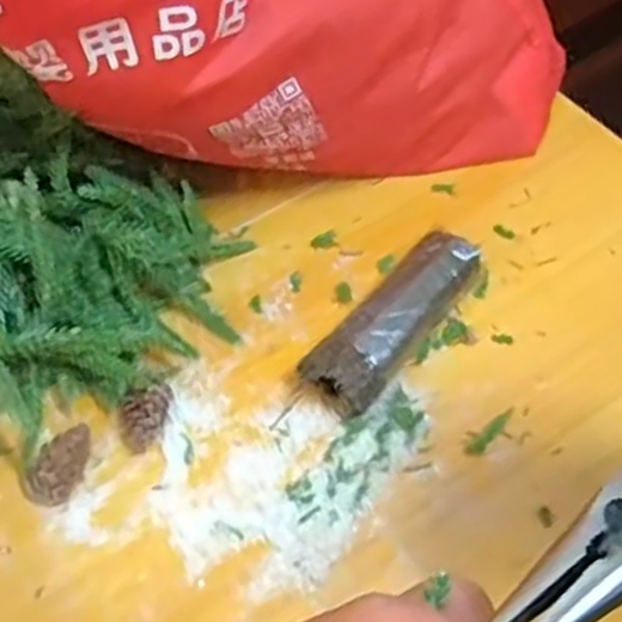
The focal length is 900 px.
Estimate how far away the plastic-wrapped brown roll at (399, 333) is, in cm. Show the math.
Endpoints: (472, 244), (323, 393)
True size ≈ 10.4 cm
Size in the image = √((472 − 323)² + (393 − 244)²) = 211 px
Distance from the camera = focal length × true size / size in the image = 900 × 10.4 / 211 = 44.4 cm
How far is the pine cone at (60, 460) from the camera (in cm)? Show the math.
Endpoints: (86, 424), (33, 502)
True size ≈ 4.3 cm
Size in the image = √((86 − 33)² + (502 − 424)²) = 94 px
Distance from the camera = focal length × true size / size in the image = 900 × 4.3 / 94 = 41.2 cm
